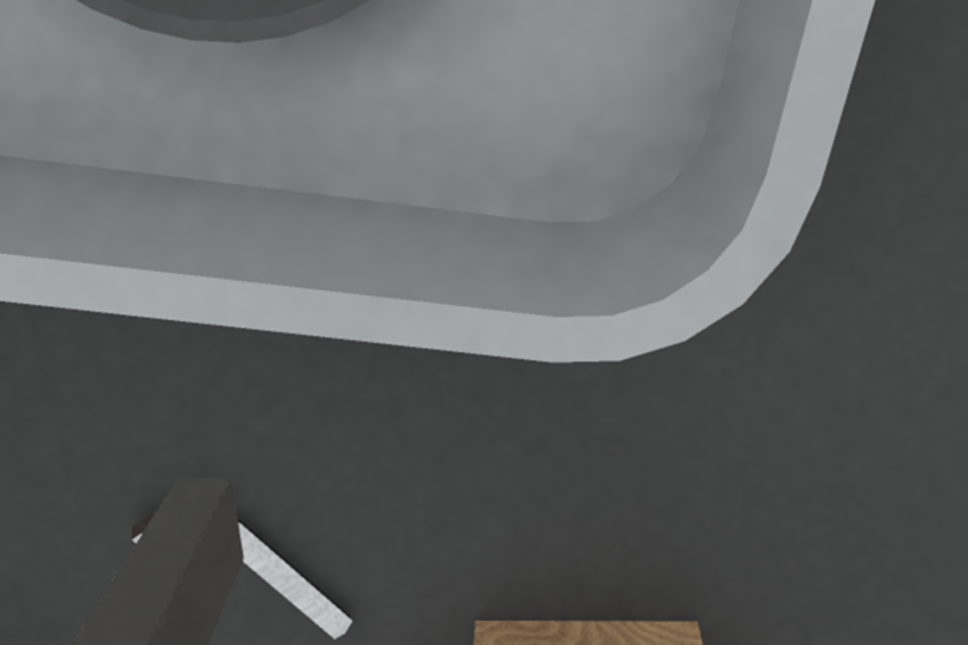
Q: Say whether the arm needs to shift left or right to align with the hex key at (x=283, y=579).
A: Looks like left.
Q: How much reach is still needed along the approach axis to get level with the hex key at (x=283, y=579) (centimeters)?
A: 6.8 centimeters.
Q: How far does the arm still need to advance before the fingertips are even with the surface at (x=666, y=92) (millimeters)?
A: It's 69 millimeters.
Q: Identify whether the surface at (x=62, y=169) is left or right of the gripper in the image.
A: I'm going with left.
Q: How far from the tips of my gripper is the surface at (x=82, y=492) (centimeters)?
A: That's about 14.8 centimeters.
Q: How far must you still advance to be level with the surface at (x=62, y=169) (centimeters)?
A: The surface at (x=62, y=169) is 6.6 centimeters ahead.
